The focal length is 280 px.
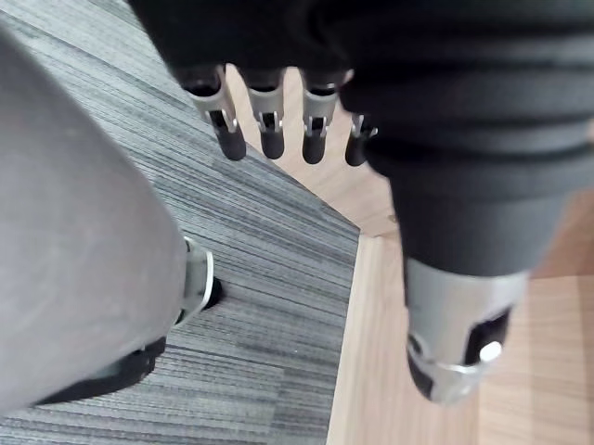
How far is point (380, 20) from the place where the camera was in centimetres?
3.2

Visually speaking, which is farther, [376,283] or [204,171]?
[376,283]

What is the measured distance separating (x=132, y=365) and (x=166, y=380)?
33.3 centimetres

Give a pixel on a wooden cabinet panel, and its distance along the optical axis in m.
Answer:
(367, 372), 0.505 m

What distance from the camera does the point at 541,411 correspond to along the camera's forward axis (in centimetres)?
51.6

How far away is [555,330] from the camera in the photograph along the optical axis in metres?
0.548

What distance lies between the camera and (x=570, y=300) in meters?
0.547

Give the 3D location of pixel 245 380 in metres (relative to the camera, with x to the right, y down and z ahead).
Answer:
(-0.096, 0.245, 0.457)

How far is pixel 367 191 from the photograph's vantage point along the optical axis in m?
0.474

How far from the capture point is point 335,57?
1.82 inches

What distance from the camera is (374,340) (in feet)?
1.733

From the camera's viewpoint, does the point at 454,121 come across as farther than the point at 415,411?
No

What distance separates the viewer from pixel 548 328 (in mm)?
558

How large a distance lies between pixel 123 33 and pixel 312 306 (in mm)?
599

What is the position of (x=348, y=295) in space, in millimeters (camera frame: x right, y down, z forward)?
(93, 138, 594)

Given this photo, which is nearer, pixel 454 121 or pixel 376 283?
pixel 454 121

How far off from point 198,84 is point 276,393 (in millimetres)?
510

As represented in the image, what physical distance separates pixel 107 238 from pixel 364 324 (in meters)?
0.530
